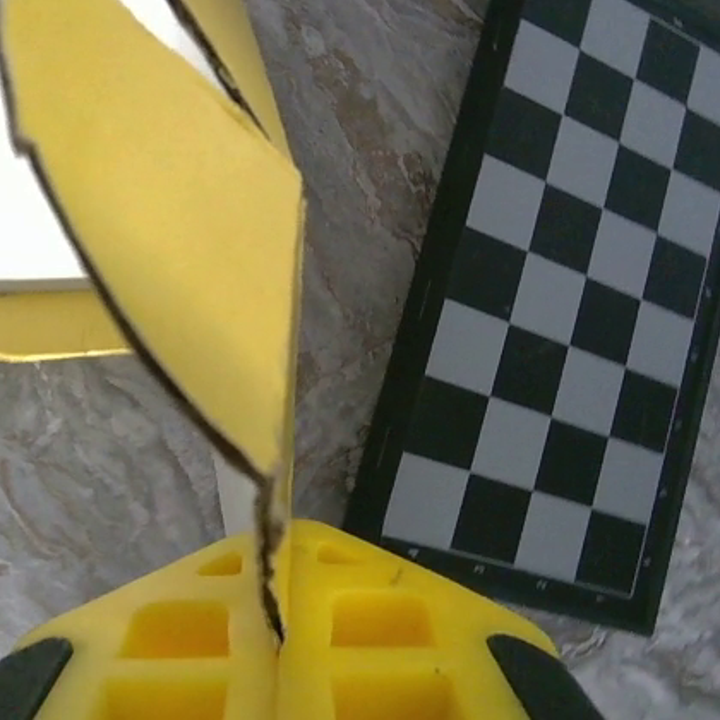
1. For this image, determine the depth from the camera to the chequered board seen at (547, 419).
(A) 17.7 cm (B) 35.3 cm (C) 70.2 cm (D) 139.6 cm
B
